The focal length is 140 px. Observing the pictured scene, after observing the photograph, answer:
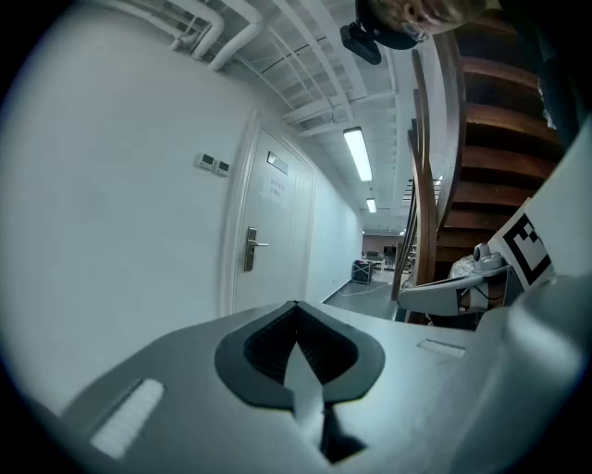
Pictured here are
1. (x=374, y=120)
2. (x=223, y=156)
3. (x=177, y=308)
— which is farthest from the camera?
(x=374, y=120)

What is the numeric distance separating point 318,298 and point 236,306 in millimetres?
1482

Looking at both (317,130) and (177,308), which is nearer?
(177,308)

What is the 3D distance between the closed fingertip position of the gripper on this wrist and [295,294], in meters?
1.55

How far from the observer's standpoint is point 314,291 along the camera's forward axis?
76.55 inches

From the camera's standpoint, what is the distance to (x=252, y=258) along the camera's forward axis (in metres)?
1.02

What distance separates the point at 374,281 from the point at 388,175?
3068 mm

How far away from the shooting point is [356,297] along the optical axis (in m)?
2.69

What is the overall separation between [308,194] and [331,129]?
0.78 metres

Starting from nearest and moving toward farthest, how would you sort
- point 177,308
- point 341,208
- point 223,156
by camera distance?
1. point 177,308
2. point 223,156
3. point 341,208

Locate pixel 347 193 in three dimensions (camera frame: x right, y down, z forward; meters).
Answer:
(1.234, -0.981, 3.151)

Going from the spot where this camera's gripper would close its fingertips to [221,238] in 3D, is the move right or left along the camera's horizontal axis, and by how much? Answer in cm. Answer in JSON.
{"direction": "left", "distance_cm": 47.0}

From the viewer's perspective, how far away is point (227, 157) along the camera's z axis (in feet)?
2.58

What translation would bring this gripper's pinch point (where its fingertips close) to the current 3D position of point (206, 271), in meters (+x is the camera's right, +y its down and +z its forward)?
(-0.535, 0.165, 0.625)

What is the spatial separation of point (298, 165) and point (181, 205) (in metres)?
1.23

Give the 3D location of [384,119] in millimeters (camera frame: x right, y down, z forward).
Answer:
(1037, -1349, 1193)

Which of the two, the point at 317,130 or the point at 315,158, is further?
the point at 315,158

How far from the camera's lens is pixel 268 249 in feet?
3.83

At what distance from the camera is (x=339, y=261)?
2861 mm

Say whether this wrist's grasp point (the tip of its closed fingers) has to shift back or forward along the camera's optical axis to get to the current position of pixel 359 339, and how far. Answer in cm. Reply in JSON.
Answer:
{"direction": "back", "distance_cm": 5.4}

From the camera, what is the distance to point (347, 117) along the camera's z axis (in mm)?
1271

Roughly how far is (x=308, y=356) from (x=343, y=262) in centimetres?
327.4

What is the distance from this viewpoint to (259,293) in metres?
1.09

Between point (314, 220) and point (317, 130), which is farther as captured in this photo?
point (314, 220)

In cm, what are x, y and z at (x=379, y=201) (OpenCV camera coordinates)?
(247.9, -99.3, 370.4)

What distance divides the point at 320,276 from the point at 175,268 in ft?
6.09

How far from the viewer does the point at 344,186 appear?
2976 millimetres
